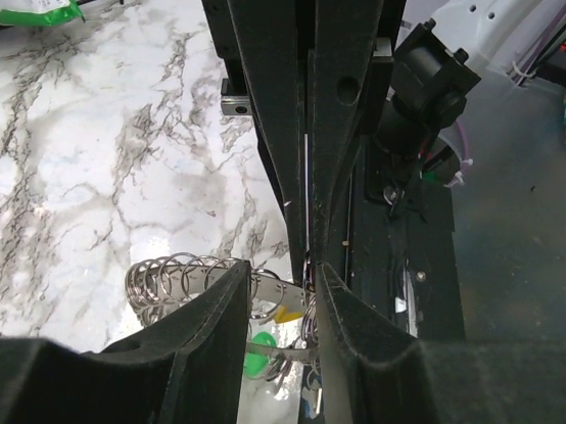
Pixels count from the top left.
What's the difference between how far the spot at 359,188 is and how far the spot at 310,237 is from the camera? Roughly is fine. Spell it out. thirty centimetres
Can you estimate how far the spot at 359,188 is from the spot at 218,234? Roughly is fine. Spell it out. seventeen centimetres
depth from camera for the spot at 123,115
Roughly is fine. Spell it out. forty-three centimetres
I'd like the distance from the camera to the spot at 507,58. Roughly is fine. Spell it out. sixty-nine centimetres
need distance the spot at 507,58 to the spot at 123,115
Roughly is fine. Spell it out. sixty-four centimetres
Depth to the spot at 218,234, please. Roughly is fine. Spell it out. thirty-eight centimetres
